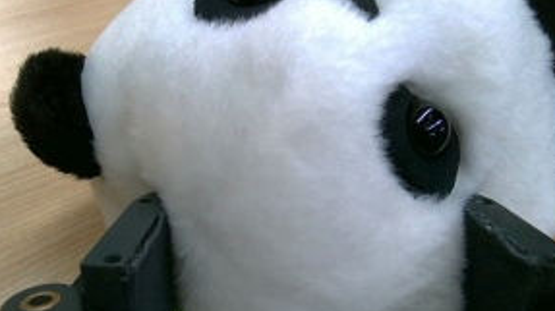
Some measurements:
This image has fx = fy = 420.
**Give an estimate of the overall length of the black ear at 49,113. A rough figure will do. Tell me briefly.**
around 3 cm

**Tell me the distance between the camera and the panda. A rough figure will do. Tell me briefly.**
Roughly 7 cm.

